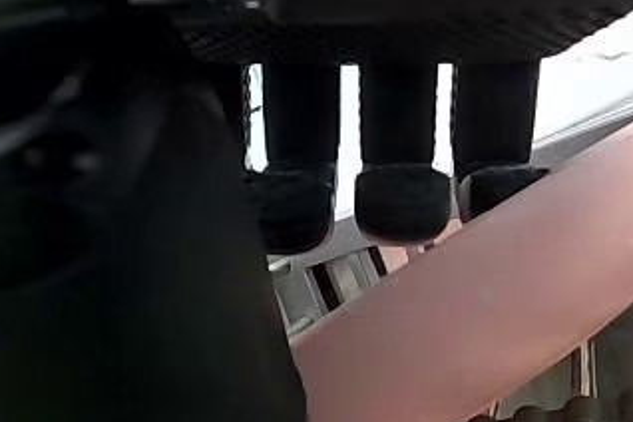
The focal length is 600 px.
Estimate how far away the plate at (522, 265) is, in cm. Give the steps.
True size ≈ 2.7 cm
Edges: (489, 214), (576, 348)
Apparent size = √((576 - 489)² + (348 - 214)²) = 160 px
Distance from the camera = focal length × true size / apparent size = 600 × 2.7 / 160 = 10.1 cm
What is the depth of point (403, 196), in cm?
12.8
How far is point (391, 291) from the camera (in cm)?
9.9
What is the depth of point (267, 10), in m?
0.068
